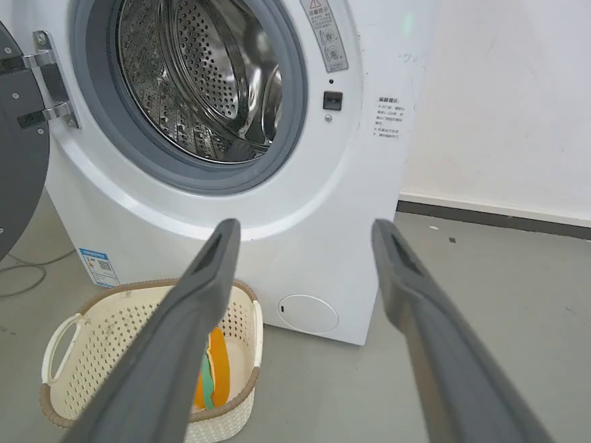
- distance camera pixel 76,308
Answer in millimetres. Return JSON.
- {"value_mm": 740}
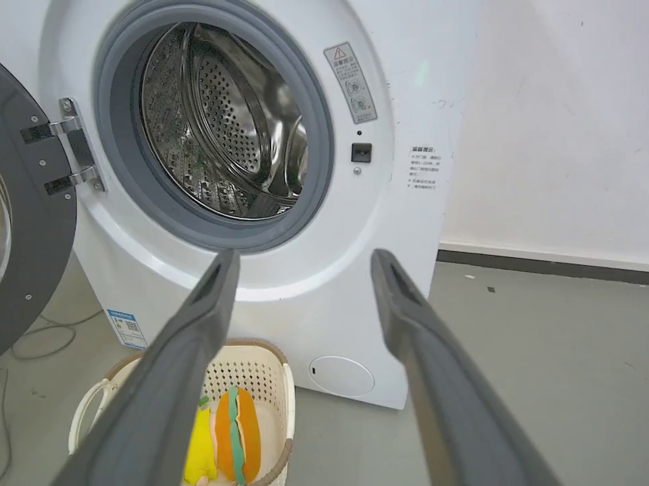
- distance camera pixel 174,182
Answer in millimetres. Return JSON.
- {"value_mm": 554}
